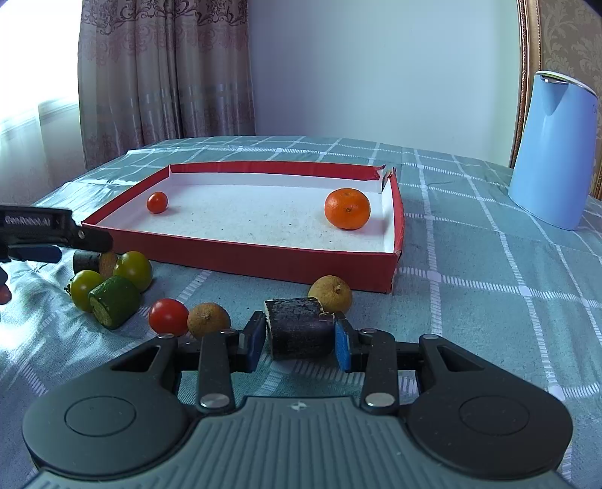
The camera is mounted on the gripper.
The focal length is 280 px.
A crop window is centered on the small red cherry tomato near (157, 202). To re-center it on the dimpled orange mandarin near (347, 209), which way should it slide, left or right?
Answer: right
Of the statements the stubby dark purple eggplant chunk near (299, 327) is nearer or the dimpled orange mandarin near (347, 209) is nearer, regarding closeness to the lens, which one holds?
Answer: the stubby dark purple eggplant chunk is nearer
